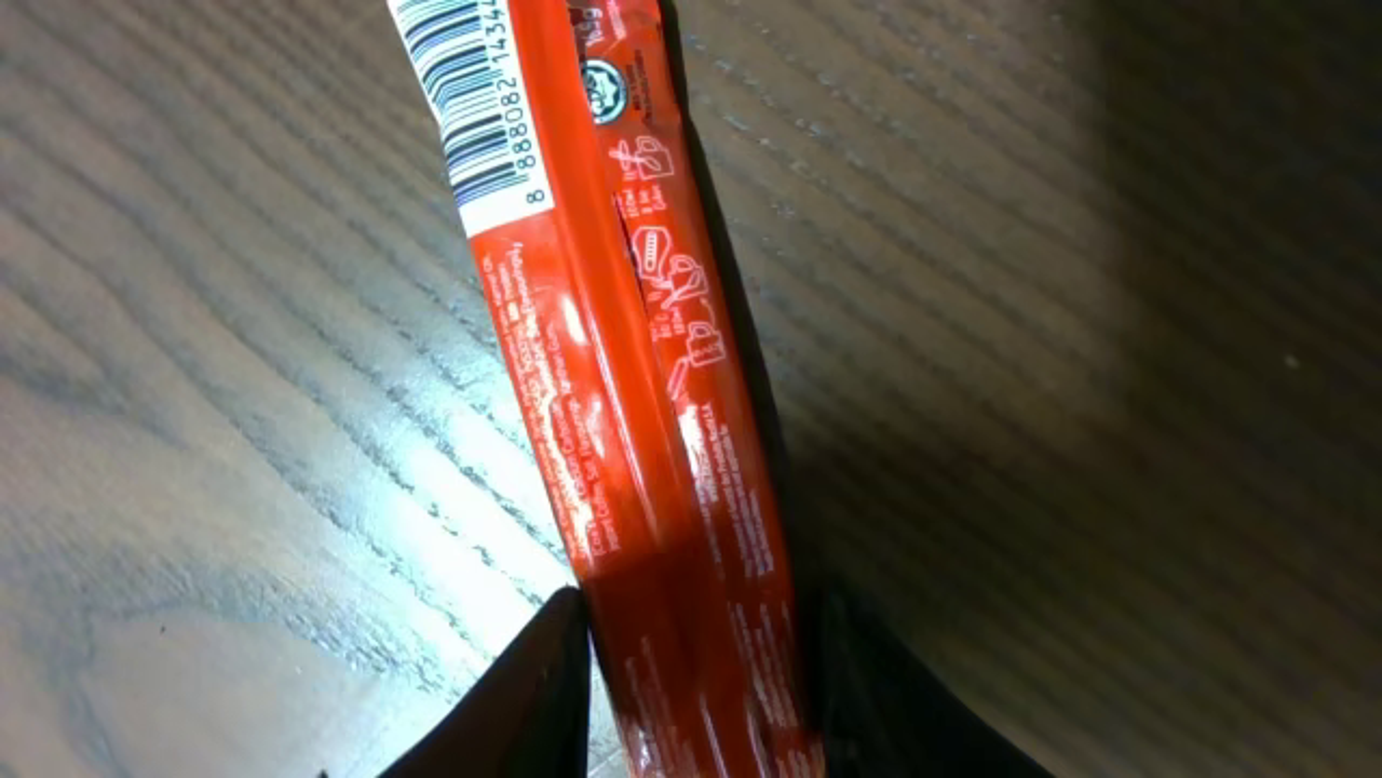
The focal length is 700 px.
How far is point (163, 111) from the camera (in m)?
0.101
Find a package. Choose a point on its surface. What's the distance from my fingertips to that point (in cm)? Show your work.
Where the fingertips would meet: pixel (683, 643), depth ≈ 9.5 cm
Package: pixel (545, 76), depth ≈ 8.2 cm
Forward = object depth - fingertip depth = 8.2 - 9.5 = -1.3 cm
Right of the fingertips ≈ -1.6 cm
Down from the fingertips ≈ -7.1 cm
Distance = √(forward² + right² + down²) = √((-1.3)² + (-1.6)² + (-7.1)²) = 7.4 cm
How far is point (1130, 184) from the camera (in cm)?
8.3
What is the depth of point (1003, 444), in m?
0.089
